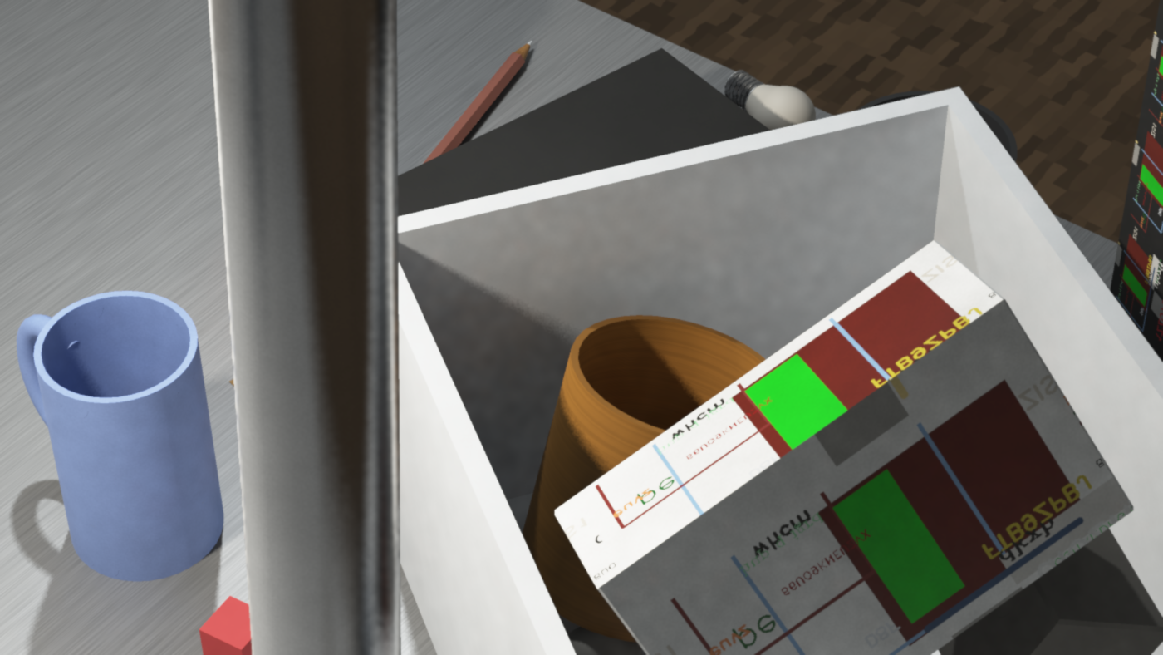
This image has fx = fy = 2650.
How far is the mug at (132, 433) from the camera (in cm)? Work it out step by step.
Physical size: about 12.5 cm
Opposite edges: (91, 296), (175, 573)
Apparent size = sqrt((175 - 91)^2 + (573 - 296)^2) = 289 px
Depth = focal length * physical size / apparent size = 2650 * 12.5 / 289 = 114.6 cm
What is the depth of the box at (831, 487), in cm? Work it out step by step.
Physical size: about 11.1 cm
Opposite edges: (750, 372), (943, 644)
Apparent size = sqrt((943 - 750)^2 + (644 - 372)^2) = 334 px
Depth = focal length * physical size / apparent size = 2650 * 11.1 / 334 = 88.1 cm
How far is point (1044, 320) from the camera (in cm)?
105.2
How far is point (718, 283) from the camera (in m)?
1.12
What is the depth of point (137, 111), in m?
1.37
